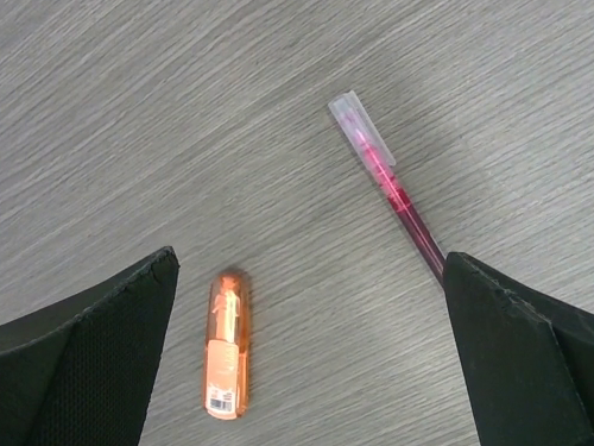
the spot at pixel (168, 382) camera range:
299 mm.
the spot at pixel (378, 67) camera range:
229 mm.
the spot at pixel (462, 278) depth estimate:
129 mm.
closer: the spot at pixel (88, 256) or the spot at pixel (592, 438):
The spot at pixel (592, 438).
the spot at pixel (395, 443) camera range:
266 mm.
line length the spot at pixel (322, 311) to the spot at pixel (462, 278):
141 mm.
the spot at pixel (322, 311) depth (from camera):
262 mm.
